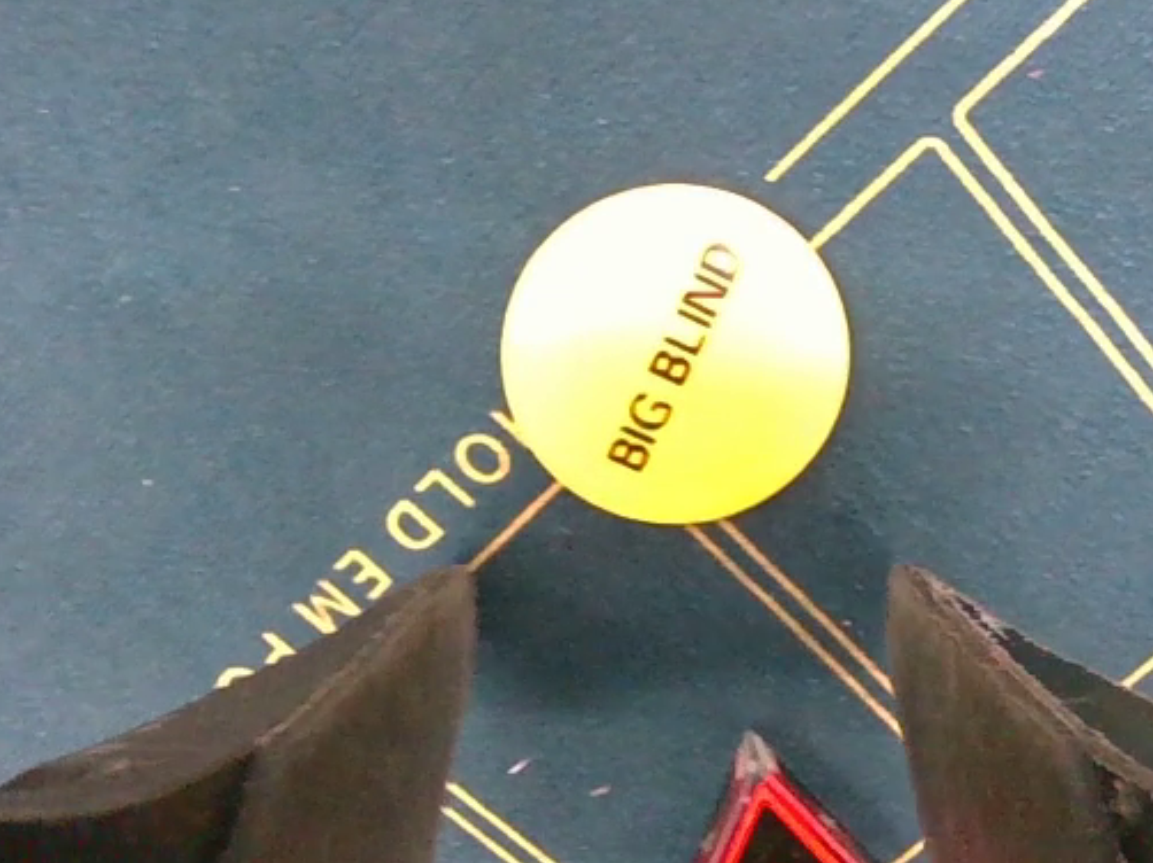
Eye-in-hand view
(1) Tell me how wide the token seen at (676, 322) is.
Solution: Approx. 4.9 cm
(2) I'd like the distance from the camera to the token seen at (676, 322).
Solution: Approx. 14.0 cm
